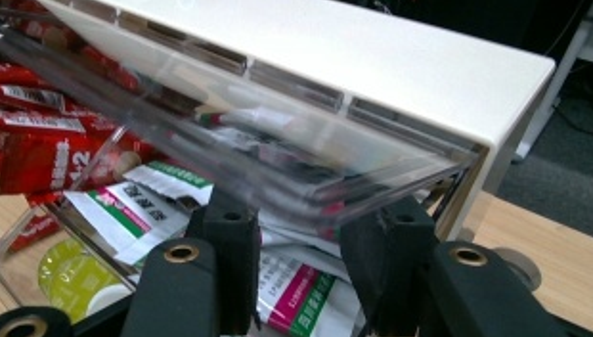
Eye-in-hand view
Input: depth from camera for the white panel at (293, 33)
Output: 17.2 centimeters
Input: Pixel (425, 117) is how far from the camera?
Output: 12.7 centimeters
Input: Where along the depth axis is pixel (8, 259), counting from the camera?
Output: 30.3 centimeters
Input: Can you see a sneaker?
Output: nope
